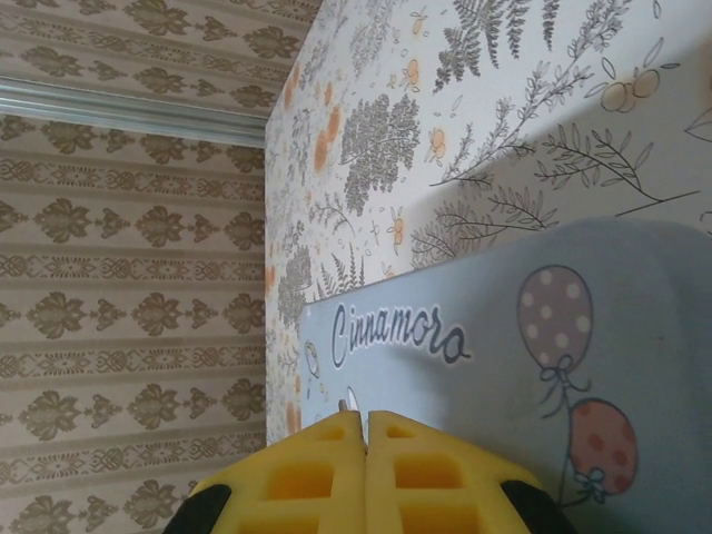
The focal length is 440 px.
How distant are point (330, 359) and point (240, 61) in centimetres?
56.7

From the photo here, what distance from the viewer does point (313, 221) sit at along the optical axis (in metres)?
0.447

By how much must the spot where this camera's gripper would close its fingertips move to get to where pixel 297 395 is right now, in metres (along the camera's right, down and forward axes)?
(-0.070, 0.108, 0.391)

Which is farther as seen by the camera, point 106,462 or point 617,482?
point 106,462

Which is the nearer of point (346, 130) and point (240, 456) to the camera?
point (346, 130)

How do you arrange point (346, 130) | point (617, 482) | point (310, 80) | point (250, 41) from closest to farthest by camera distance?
point (617, 482) < point (346, 130) < point (310, 80) < point (250, 41)

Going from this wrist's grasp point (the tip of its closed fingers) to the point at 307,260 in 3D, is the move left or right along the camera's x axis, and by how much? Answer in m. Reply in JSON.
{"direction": "left", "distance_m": 0.056}

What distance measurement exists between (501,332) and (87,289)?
2.349 feet

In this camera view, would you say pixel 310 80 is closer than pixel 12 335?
Yes

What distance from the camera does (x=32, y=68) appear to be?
600mm

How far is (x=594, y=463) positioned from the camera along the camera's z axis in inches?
2.64

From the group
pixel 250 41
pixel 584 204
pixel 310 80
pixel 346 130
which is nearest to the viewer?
pixel 584 204

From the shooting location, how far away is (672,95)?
125mm

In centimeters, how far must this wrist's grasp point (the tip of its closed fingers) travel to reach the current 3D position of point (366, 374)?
4.6

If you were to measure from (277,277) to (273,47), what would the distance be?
307mm

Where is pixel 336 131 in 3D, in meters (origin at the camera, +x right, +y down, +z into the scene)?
(-0.020, -0.121, 0.389)

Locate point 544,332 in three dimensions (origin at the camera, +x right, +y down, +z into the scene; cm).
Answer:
(3.3, 1.2, 7.8)

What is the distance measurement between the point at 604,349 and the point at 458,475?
0.099 ft

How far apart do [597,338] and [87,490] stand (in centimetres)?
76.2

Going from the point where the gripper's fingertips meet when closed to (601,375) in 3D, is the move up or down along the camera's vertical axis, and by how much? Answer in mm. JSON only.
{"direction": "up", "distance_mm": 19}

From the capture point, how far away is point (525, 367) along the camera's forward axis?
0.081 metres

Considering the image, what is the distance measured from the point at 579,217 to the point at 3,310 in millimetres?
741

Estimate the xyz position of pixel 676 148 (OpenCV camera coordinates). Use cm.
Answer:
(9.2, -3.4, 12.4)

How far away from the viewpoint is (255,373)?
0.729 m

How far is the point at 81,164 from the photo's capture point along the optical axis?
670 millimetres

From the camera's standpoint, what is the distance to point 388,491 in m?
0.062

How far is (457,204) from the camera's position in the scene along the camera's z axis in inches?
8.69
